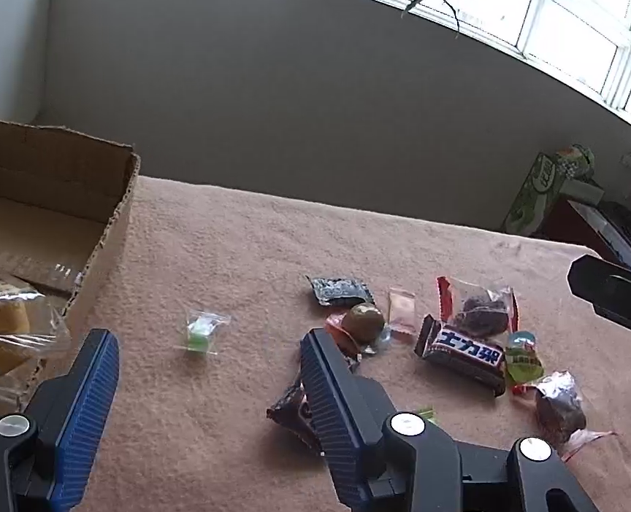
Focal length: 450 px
Prompt: depth from camera for the surface at 551,405
Response: Roughly 10.6 in.

Prompt: Checking: how far is the surface at 535,14 from my camera right now?
Response: Roughly 61.1 in.

Prompt: Work out which of the surface at 504,306 and the surface at 580,93 is closer to the camera.
Response: The surface at 504,306.

